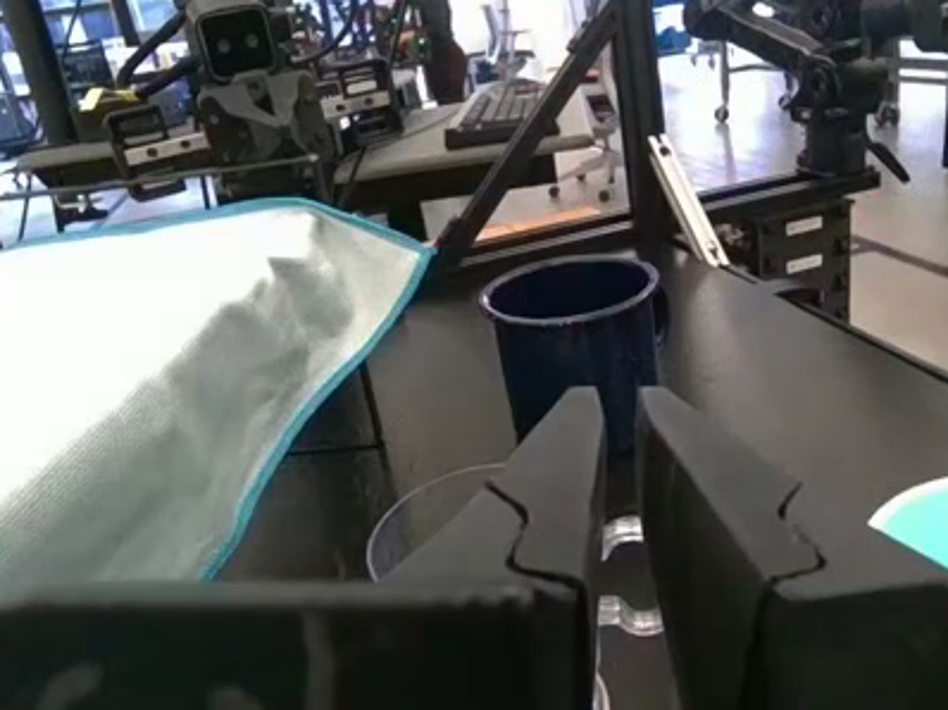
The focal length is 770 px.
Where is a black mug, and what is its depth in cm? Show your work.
Position in the image: (582, 344)
Endpoints: (501, 355), (656, 355)
Apparent size = 656 - 501 = 155 px
Real size ~ 8.5 cm
Depth = focal length * real size / apparent size = 770 * 8.5 / 155 = 42.2 cm
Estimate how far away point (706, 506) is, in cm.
7.3
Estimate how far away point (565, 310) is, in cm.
46.9
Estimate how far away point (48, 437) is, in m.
0.220
